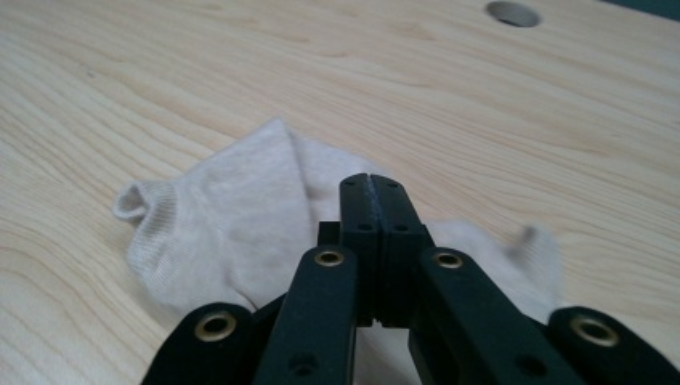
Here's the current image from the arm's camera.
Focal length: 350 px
Work out how far the point at x=130, y=315 is from the camera's viewpoint.
(a) 3.4 inches (b) 8.1 inches (c) 5.2 inches (d) 2.2 inches
=> (c)
From the camera's viewpoint, is the sock near x=233, y=230 closer in than the point at x=191, y=140?
(a) No (b) Yes
=> (b)
what is distance of the point at x=419, y=286 to the camera
(a) 1.9 inches (b) 4.2 inches (c) 1.2 inches (d) 2.8 inches
=> (d)
Which object, the point at x=396, y=207 or the point at x=669, y=226, has more distance to the camera?
(a) the point at x=396, y=207 (b) the point at x=669, y=226
=> (b)
If I'm looking through this camera, how far away is the point at x=467, y=196?
(a) 11.1 inches (b) 7.1 inches
=> (b)
Tell me how far into the scene the point at x=639, y=185 sits, measured from the camera.
(a) 7.7 inches (b) 3.7 inches
=> (a)
I'm wondering how far the point at x=396, y=207 is from the sock near x=233, y=230.
(a) 1.8 inches (b) 4.2 inches (c) 2.7 inches
=> (c)
